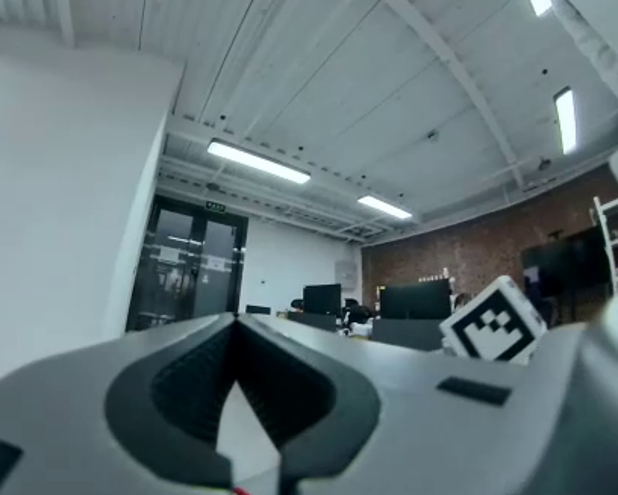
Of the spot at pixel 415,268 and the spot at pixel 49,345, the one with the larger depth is the spot at pixel 415,268.
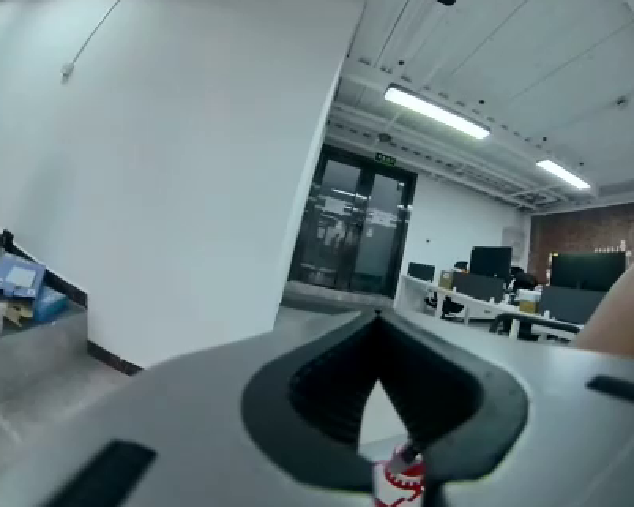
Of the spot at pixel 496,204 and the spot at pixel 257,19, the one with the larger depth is the spot at pixel 496,204.
